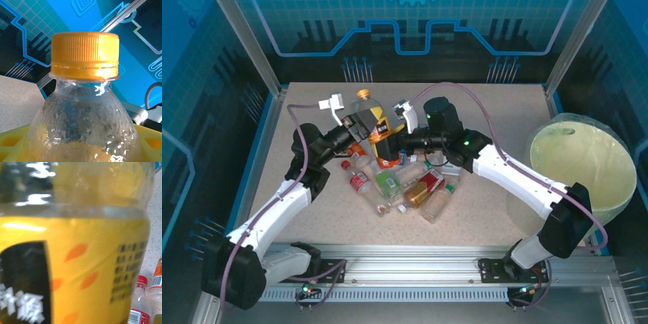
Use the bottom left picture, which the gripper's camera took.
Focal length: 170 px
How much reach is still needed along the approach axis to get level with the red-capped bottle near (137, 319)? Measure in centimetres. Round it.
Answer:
About 16 centimeters.
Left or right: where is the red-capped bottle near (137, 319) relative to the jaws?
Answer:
Right.
